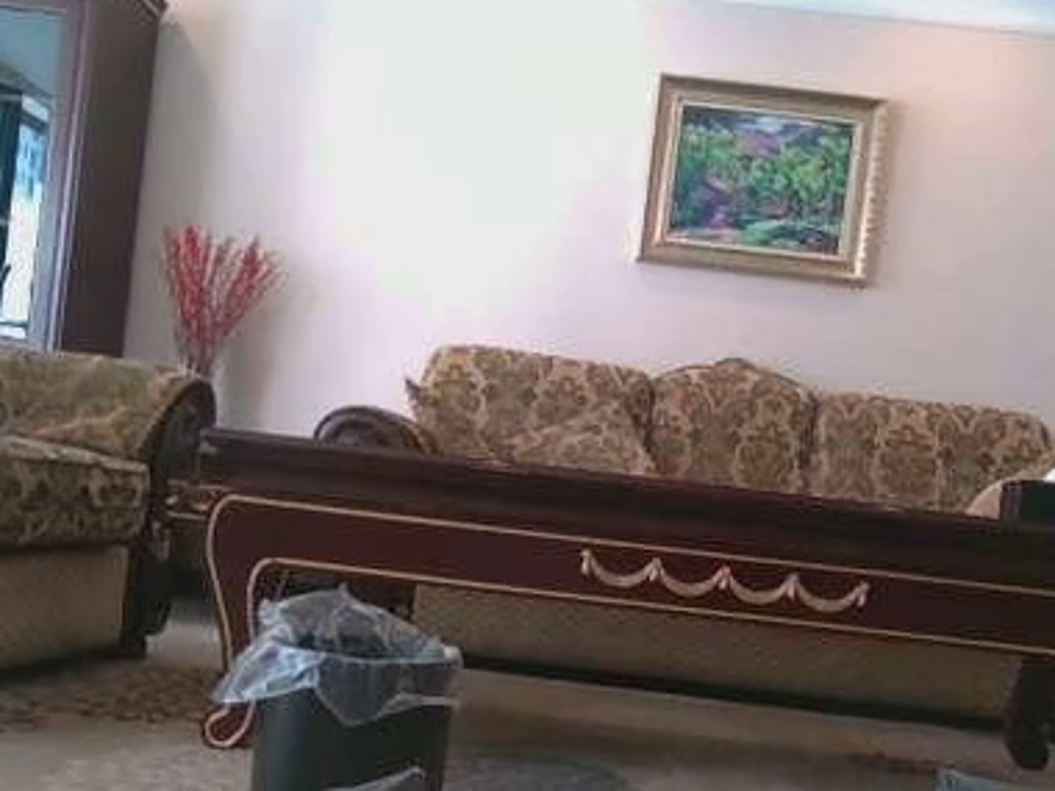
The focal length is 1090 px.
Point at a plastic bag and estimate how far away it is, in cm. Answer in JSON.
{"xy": [381, 673], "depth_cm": 116.2}
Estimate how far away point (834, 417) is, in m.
3.52
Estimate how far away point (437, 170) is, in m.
3.84
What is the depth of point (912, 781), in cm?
213.5
